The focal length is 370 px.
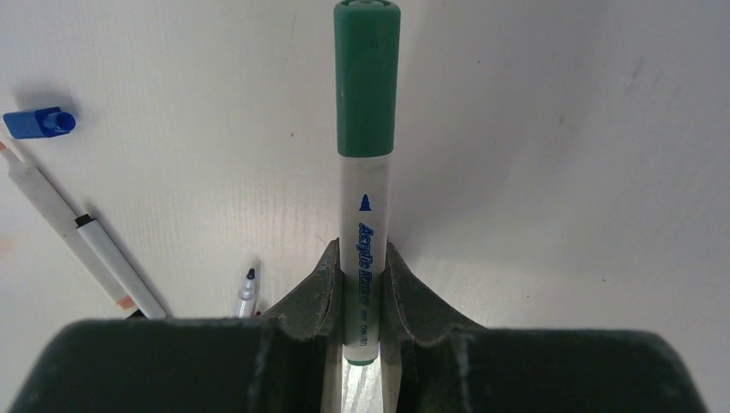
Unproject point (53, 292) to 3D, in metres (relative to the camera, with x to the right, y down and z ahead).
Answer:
(-0.217, 0.059, 0.254)

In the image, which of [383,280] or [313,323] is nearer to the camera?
[313,323]

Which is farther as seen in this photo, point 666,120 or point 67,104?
point 67,104

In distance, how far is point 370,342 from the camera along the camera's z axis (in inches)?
4.66

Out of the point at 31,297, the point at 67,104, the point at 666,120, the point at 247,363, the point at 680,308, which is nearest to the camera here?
the point at 247,363

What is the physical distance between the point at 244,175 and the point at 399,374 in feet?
0.406

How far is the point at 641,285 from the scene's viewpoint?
127 mm

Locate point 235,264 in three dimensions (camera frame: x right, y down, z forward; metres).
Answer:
(-0.066, 0.029, 0.185)

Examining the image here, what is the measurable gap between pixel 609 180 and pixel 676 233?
2.8 centimetres

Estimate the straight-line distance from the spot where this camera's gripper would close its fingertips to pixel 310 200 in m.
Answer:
0.030

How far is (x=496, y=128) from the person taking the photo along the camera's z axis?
0.396 ft

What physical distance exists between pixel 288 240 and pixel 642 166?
0.442 feet

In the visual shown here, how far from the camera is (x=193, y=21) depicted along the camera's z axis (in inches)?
5.42

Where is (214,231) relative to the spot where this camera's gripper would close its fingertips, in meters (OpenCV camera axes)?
(-0.073, -0.005, 0.030)

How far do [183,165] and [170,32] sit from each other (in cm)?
5.6

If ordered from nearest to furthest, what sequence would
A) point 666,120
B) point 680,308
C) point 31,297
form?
point 666,120, point 680,308, point 31,297

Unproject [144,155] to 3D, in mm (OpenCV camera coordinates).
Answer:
(-106, -24, 174)

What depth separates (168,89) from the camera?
154mm

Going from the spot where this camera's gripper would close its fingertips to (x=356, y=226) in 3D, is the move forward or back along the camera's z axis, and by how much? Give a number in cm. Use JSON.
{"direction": "back", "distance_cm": 5.0}

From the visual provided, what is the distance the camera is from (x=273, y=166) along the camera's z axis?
6.04 inches

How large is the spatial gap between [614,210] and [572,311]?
43mm

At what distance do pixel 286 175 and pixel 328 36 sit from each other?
0.057 metres

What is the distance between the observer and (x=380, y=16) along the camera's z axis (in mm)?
72

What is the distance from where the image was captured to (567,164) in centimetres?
11.9

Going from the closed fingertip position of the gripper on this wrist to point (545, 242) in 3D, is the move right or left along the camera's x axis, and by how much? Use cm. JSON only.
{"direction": "right", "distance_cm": 6.5}

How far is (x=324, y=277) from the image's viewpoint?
10.3 cm

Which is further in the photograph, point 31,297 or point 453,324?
point 31,297
